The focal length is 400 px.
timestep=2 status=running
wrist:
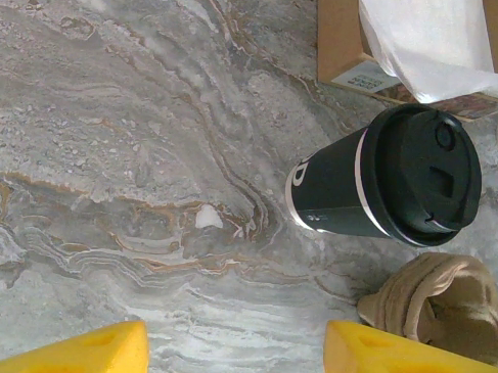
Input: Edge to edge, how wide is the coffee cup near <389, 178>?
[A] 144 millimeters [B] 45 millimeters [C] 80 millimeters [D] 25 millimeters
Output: [C] 80 millimeters
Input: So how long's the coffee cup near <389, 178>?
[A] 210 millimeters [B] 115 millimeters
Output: [B] 115 millimeters
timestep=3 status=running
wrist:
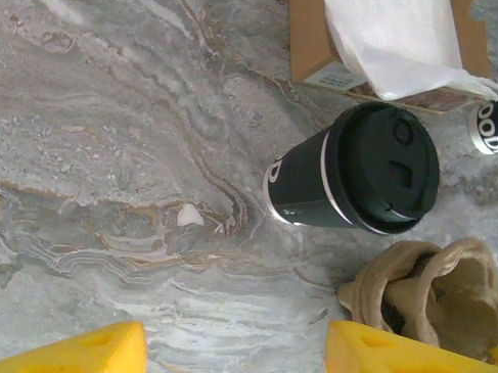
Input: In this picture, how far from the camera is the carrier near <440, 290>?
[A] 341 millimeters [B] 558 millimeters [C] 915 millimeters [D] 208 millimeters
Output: [A] 341 millimeters
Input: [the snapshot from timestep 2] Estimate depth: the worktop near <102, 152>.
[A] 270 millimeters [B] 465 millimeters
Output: [A] 270 millimeters
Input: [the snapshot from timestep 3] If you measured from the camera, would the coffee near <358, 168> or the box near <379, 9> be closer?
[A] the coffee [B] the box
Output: [A] the coffee
